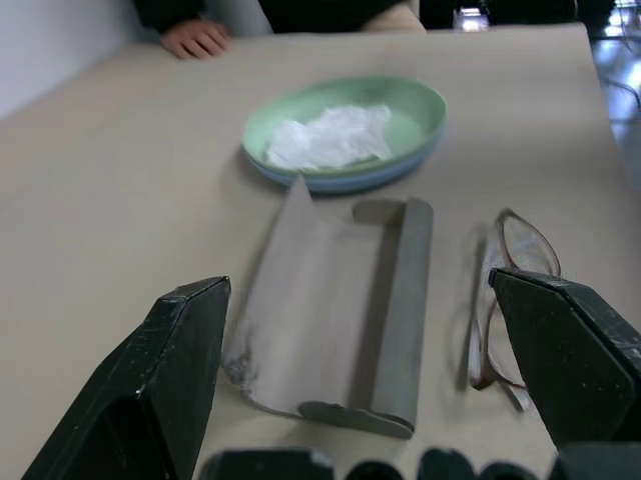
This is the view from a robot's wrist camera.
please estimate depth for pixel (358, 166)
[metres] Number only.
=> 0.319
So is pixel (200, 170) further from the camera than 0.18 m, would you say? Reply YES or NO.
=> YES.
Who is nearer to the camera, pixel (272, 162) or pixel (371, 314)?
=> pixel (371, 314)
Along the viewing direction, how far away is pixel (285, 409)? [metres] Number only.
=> 0.207
